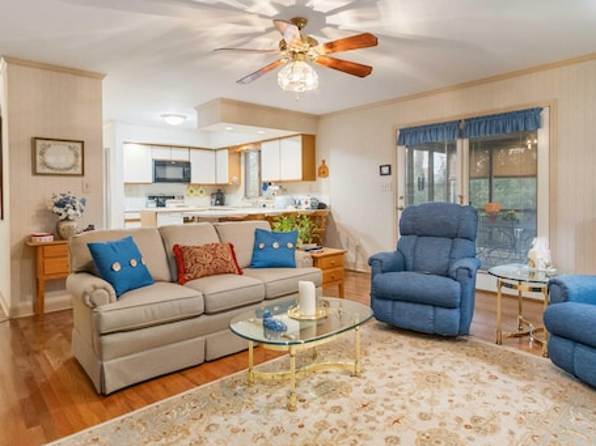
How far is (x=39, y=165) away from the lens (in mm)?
4034

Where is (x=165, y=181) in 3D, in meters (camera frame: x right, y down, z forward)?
(-2.49, -0.79, 7.48)

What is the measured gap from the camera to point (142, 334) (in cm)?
256

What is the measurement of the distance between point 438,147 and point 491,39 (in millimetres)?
1881

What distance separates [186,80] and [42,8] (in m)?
1.85

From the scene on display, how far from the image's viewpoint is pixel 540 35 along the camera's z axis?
11.4 feet

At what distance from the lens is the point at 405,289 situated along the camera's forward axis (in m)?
3.38

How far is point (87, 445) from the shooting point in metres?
1.95

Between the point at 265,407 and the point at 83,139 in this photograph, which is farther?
the point at 83,139

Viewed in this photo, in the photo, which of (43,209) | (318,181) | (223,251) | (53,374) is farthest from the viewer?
(318,181)

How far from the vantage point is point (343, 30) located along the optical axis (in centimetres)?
327

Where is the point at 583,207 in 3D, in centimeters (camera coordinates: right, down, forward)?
(289, -16, 415)

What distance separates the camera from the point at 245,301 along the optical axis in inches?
122

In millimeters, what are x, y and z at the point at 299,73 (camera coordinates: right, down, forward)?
(9, -1097, 2922)

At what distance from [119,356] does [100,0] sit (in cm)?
237

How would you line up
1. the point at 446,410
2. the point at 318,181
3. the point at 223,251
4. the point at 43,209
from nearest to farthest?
the point at 446,410 → the point at 223,251 → the point at 43,209 → the point at 318,181

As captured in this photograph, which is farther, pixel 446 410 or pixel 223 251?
pixel 223 251

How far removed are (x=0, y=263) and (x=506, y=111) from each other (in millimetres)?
6016

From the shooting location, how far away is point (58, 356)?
9.84 feet

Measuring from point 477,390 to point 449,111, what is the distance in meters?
3.64

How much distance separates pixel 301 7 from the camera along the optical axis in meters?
2.86

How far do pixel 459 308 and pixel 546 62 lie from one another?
283 centimetres

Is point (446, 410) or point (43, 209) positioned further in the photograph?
point (43, 209)
